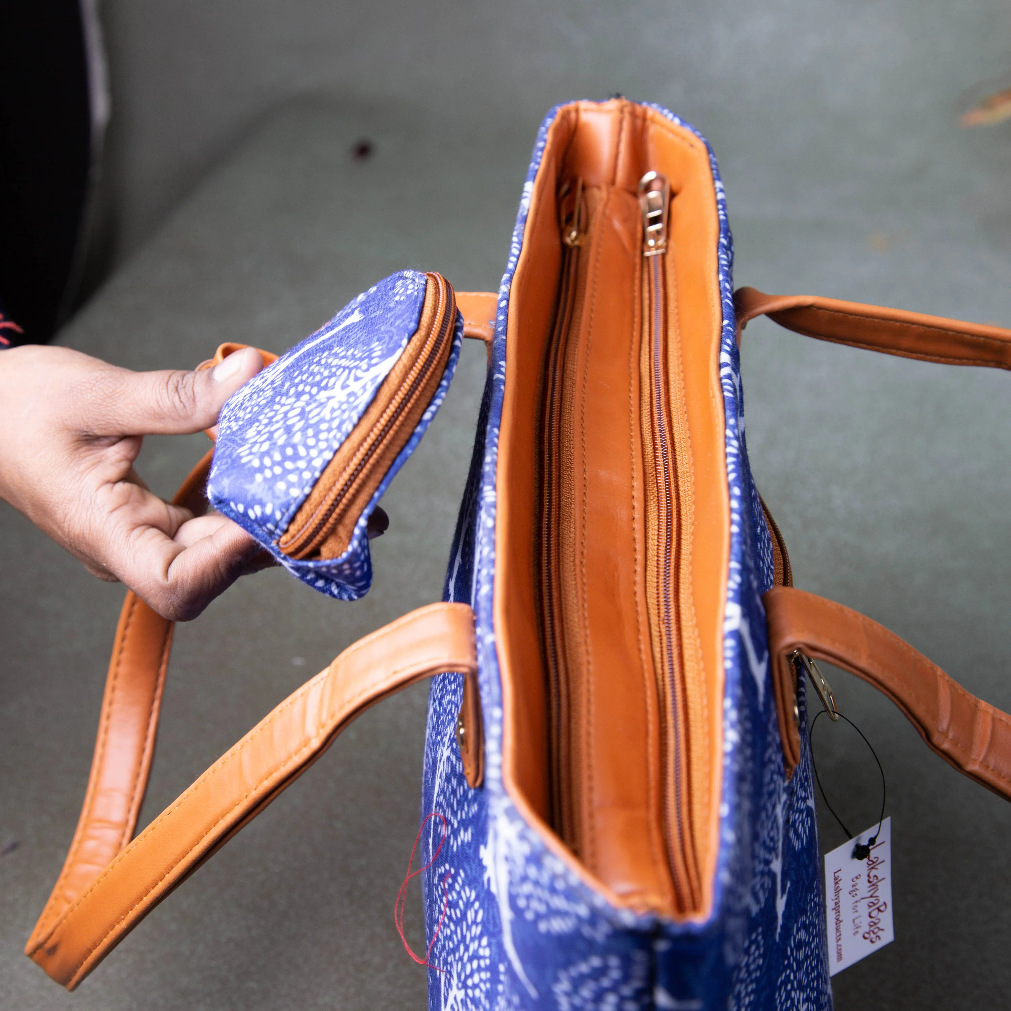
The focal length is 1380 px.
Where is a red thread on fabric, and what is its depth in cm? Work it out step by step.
Pixel: (404, 894)
Opposite edges: (417, 962), (434, 811)
Size in pixels = √((434 − 417)² + (962 − 811)²) = 152 px
Actual size ≈ 6.8 cm
Distance from the camera = focal length × actual size ÷ size in pixels = 1380 × 6.8 ÷ 152 = 61.7 cm
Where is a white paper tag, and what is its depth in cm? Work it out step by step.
Pixel: (857, 899)
Opposite edges: (845, 967), (870, 828)
Size in pixels = √((870 − 845)² + (967 − 828)²) = 141 px
Actual size ≈ 5.4 cm
Distance from the camera = focal length × actual size ÷ size in pixels = 1380 × 5.4 ÷ 141 = 52.9 cm
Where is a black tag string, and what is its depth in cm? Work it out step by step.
Pixel: (871, 842)
Opposite edges: (824, 710), (868, 855)
Size in pixels = √((868 − 824)² + (855 − 710)²) = 152 px
Actual size ≈ 5.7 cm
Distance from the camera = focal length × actual size ÷ size in pixels = 1380 × 5.7 ÷ 152 = 51.8 cm
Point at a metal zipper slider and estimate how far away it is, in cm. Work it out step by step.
Pixel: (654, 212)
Opposite edges: (654, 172), (654, 255)
Size in pixels = 255 − 172 = 83 px
Actual size ≈ 3.3 cm
Distance from the camera = focal length × actual size ÷ size in pixels = 1380 × 3.3 ÷ 83 = 54.9 cm
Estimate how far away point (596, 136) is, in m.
0.569
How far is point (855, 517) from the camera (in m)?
0.777
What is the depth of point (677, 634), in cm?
44.9
